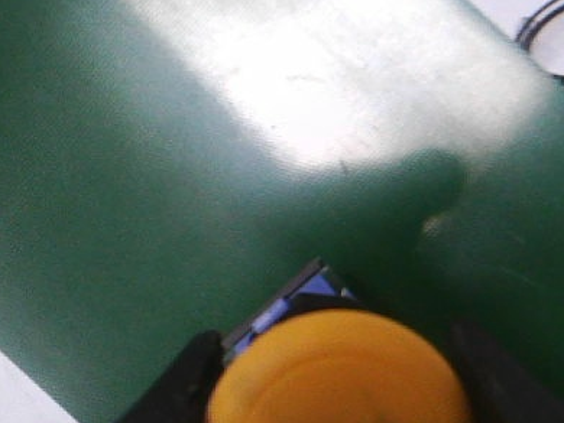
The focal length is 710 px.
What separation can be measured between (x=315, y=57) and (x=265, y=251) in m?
0.050

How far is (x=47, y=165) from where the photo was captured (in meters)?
0.182

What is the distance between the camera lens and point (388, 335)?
94 mm

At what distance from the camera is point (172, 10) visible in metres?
0.174

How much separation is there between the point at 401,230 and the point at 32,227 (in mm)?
92

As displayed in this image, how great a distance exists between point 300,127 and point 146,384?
7.6 centimetres

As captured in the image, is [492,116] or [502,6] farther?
[502,6]

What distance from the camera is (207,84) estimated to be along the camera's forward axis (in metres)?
0.175

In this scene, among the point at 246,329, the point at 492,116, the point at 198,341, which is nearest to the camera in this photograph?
the point at 198,341

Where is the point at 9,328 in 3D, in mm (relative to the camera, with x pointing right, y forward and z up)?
(-69, 189, -30)

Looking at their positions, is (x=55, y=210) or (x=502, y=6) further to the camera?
(x=502, y=6)

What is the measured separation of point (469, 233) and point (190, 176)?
71 millimetres

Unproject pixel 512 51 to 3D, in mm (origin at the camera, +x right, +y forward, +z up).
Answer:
(56, 169, 39)

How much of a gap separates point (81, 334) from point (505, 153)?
116 millimetres

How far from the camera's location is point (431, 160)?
17.1 cm

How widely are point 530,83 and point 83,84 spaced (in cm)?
10.9

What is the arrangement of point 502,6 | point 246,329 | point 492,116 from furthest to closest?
point 502,6
point 492,116
point 246,329

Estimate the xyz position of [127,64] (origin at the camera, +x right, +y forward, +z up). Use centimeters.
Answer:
(-3.7, 17.7, 3.6)

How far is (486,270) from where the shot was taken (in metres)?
0.172

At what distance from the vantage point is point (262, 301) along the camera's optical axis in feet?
0.591

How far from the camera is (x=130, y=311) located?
184 mm

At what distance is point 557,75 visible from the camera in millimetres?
235

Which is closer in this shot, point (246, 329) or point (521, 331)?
point (246, 329)
